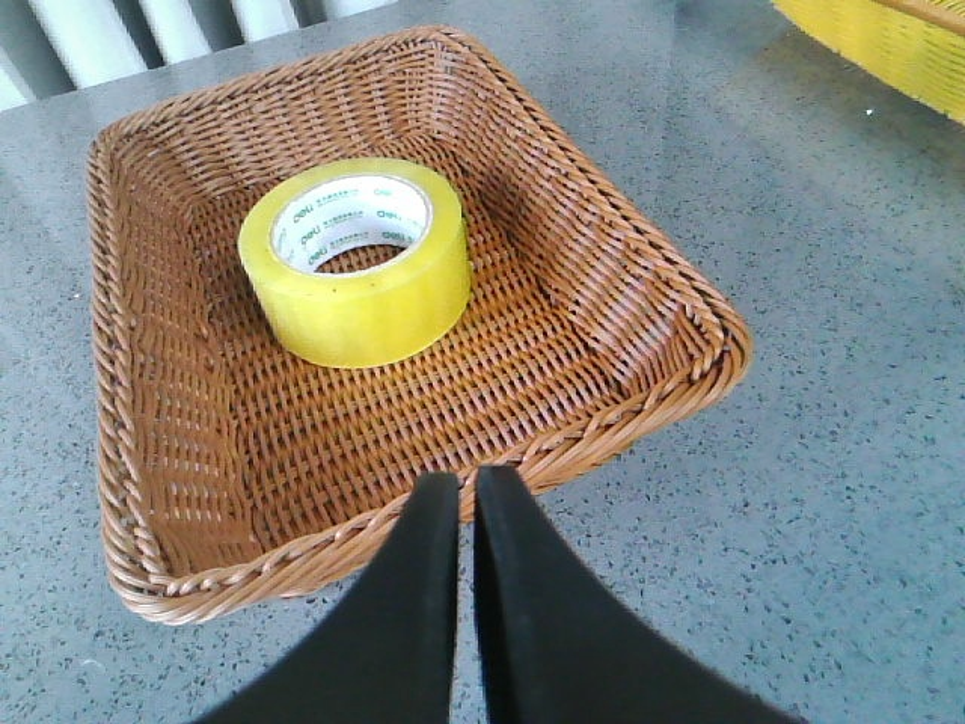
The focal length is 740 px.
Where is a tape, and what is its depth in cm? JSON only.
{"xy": [377, 315], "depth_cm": 33.3}
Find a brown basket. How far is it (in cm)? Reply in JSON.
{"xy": [260, 468], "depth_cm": 32.5}
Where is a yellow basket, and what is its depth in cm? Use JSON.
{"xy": [906, 41], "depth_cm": 47.3}
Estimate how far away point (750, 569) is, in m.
0.284
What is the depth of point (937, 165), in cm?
43.0
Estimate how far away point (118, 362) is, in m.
0.304
